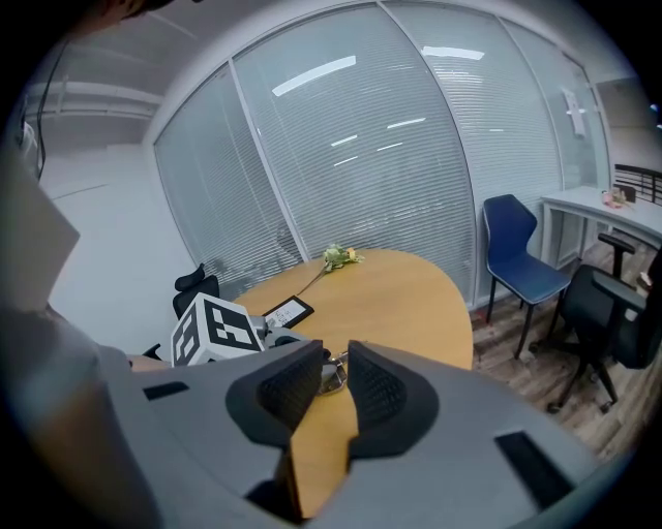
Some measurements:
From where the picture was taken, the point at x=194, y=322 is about 9.0 cm away.
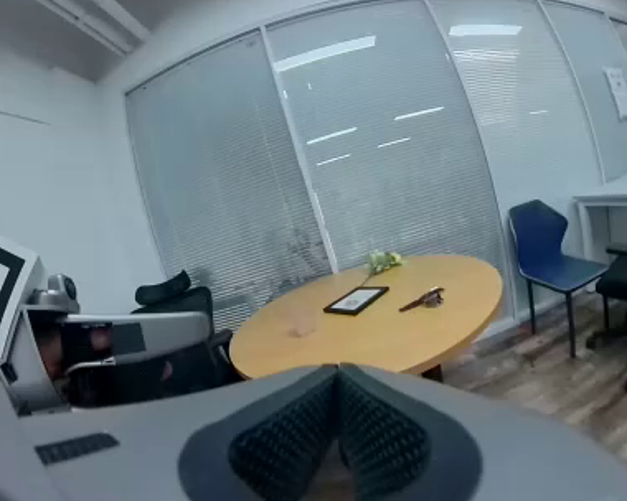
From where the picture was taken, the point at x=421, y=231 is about 135.9 cm away.
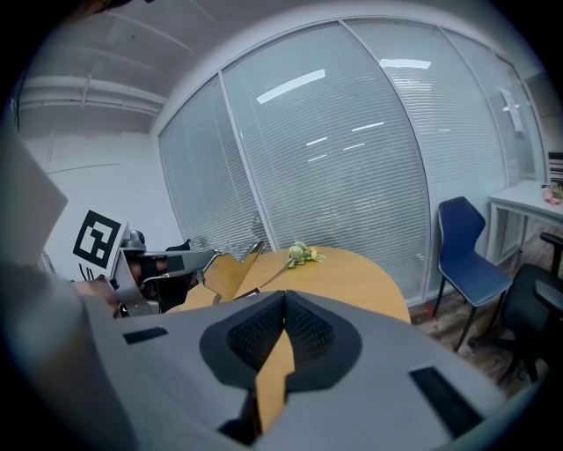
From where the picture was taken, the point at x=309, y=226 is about 84.4 cm away.
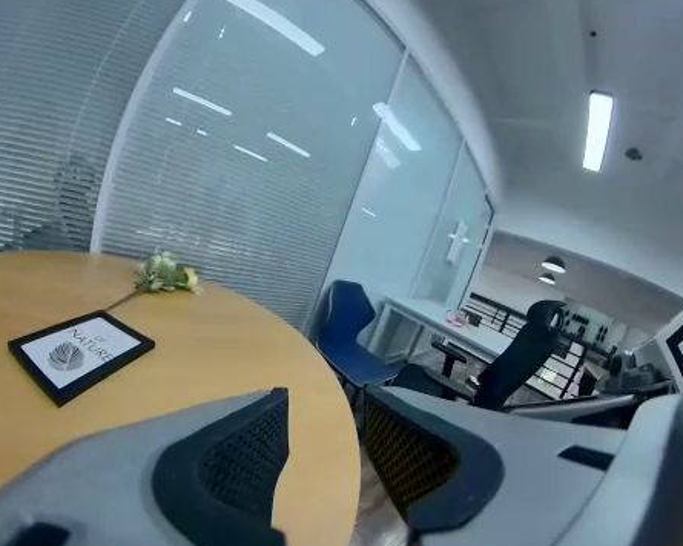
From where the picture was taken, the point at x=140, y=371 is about 26.4 cm away.
